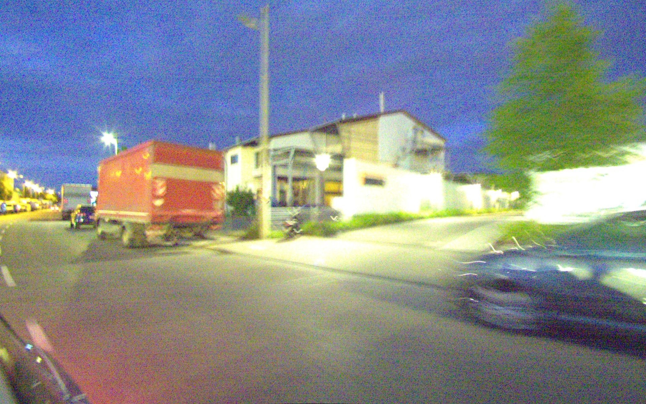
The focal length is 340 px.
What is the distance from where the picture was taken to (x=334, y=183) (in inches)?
1647

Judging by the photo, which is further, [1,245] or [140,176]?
[1,245]

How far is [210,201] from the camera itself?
11807 millimetres

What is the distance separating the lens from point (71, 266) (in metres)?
8.41

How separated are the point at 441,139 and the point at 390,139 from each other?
1070 centimetres

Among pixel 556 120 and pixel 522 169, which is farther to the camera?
pixel 522 169

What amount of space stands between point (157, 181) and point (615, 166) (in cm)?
1396

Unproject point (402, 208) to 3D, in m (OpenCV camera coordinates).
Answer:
(6.13, 0.54, 24.35)

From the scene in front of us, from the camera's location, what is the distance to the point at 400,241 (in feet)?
42.9

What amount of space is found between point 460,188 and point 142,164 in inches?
1367

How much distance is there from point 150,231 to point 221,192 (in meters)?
2.83

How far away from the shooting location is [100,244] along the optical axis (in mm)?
13648

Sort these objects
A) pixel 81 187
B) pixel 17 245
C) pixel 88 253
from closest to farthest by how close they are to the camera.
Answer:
pixel 88 253 → pixel 17 245 → pixel 81 187

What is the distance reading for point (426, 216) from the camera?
26.4m

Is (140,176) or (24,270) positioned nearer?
(24,270)

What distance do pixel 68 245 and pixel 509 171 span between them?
17.6m

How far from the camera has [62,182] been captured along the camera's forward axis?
35.8 metres

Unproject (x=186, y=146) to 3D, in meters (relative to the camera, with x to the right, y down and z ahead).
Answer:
(-4.40, -1.76, 11.26)

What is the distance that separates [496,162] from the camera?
13.3 meters

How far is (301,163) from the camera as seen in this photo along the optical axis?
125 feet

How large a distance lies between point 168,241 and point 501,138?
39.8 ft

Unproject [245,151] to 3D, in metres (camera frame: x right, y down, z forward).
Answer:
(-8.59, -5.61, 39.49)

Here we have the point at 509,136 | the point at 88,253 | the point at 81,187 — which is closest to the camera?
the point at 88,253
